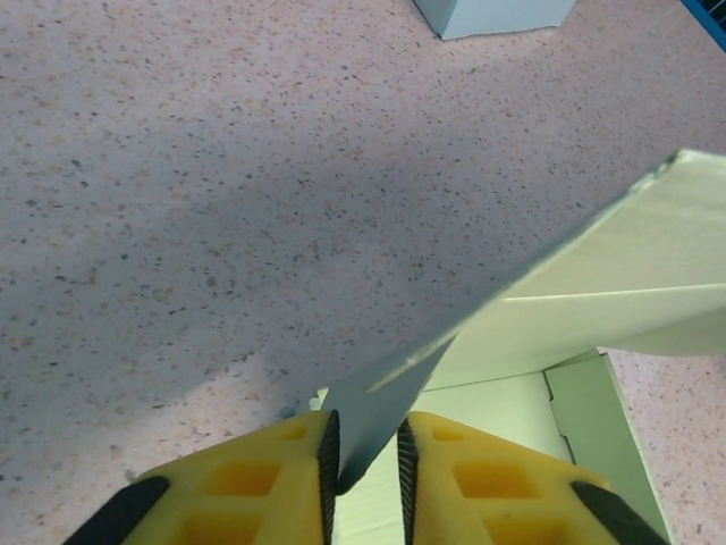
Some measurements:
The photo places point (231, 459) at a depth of 0.069 m.
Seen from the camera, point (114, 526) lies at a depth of 0.052 m.
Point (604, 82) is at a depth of 0.397 m.
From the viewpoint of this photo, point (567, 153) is 0.339 m away.
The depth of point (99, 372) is 0.177 m.
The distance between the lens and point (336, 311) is 0.223 m.
